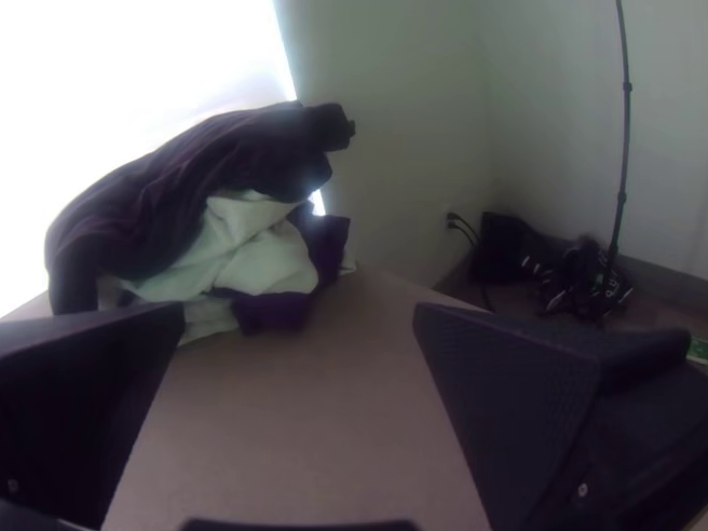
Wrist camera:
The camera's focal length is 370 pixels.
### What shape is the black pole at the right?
It is long, thin and nearly straight.

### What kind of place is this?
A corner of a room by a bright window

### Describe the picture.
A gripper faces a heap of dark purple and white fabric on a flat surface, with a bright window behind it and black items and cables in the corner of the room.

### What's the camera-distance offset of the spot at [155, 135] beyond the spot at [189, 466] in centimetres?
40.2 cm

